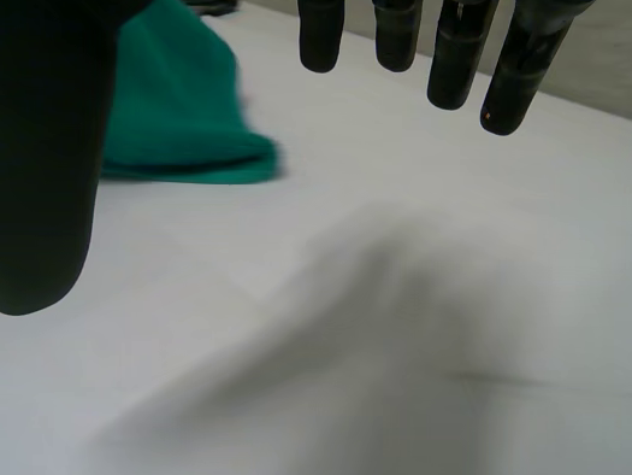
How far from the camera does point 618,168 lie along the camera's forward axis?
40.5cm

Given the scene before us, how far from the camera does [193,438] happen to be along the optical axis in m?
0.148

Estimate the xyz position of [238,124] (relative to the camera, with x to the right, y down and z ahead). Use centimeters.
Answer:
(-5.7, -8.4, 35.2)

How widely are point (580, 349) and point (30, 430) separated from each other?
0.703 feet

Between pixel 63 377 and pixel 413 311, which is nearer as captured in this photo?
pixel 63 377

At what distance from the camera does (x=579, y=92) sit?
57.8 centimetres

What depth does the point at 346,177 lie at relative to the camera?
311 mm

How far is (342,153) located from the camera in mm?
340

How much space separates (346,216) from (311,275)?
0.059 m

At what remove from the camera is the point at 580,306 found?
23.4 centimetres

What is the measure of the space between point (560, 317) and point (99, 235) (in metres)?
0.222

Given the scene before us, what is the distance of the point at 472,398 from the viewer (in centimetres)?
17.8

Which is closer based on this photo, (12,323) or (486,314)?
(12,323)

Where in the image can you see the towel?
(179, 111)

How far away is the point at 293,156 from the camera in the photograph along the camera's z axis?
325mm

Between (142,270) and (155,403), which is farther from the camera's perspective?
(142,270)

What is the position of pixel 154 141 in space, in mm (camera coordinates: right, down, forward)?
(-97, -58, 282)

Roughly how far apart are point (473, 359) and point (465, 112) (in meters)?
0.327
